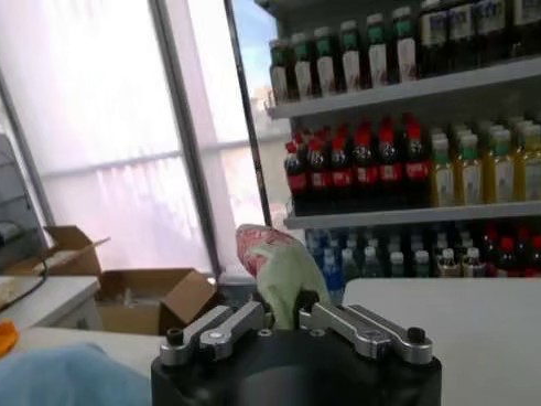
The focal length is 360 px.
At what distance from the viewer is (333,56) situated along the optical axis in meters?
1.060

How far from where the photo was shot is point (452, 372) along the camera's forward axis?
40.5cm

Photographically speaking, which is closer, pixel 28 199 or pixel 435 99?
pixel 435 99

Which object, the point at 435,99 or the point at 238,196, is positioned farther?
the point at 238,196

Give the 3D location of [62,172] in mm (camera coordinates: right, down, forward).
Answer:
(-1307, -190, 2239)

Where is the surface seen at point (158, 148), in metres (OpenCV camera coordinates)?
(-0.627, -0.303, 2.015)

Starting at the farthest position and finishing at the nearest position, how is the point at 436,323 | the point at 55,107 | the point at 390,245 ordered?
the point at 55,107 → the point at 390,245 → the point at 436,323

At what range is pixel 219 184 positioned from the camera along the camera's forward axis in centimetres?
194.9

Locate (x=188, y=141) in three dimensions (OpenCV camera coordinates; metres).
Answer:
(-0.429, -0.320, 1.902)

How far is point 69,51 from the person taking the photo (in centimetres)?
198.1

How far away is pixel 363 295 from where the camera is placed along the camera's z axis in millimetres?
577

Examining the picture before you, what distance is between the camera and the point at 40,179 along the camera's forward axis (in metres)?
2.301

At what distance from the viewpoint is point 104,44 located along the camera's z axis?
1.914 meters

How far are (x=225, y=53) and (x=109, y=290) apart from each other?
5.272ft

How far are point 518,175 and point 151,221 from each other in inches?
72.10

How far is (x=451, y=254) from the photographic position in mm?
1080

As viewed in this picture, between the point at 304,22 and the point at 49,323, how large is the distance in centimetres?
124.3

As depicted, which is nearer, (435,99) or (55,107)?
(435,99)

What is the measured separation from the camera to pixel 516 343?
16.80 inches

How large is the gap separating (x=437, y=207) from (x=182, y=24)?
1448mm

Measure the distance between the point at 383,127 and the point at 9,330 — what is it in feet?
3.549

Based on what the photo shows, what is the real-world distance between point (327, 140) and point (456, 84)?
0.385m

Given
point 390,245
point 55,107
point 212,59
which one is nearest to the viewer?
point 390,245
